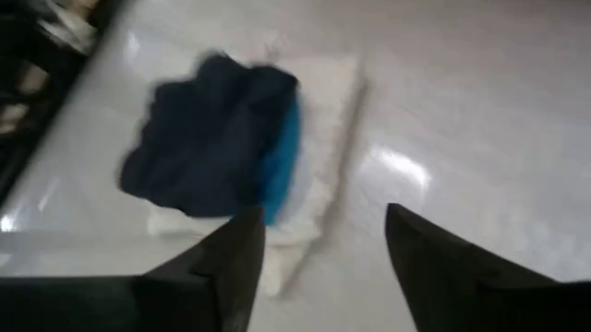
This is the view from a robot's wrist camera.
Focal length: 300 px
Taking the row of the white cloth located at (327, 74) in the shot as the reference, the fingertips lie below it.
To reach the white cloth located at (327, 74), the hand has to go right.
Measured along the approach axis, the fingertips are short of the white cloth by 299 mm.
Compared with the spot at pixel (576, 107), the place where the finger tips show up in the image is lower.
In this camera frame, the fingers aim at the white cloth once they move up.
